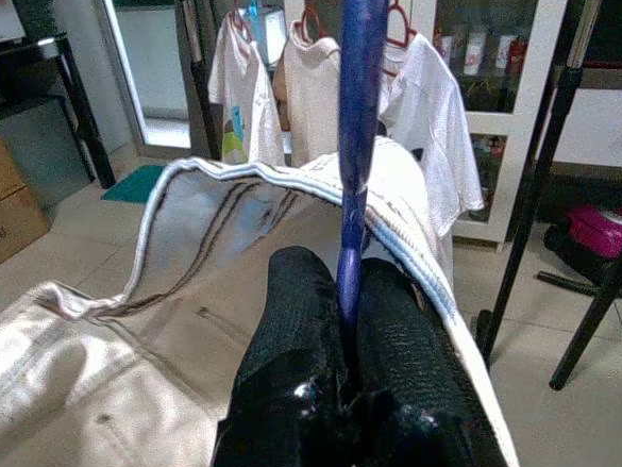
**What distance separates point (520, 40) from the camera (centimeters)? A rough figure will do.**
108 cm.

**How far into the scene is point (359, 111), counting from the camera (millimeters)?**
68 mm.

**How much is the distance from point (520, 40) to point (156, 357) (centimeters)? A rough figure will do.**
120 cm.

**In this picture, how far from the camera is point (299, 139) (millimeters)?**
853 mm.

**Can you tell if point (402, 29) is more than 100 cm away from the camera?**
No.

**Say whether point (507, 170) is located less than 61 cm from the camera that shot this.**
No.

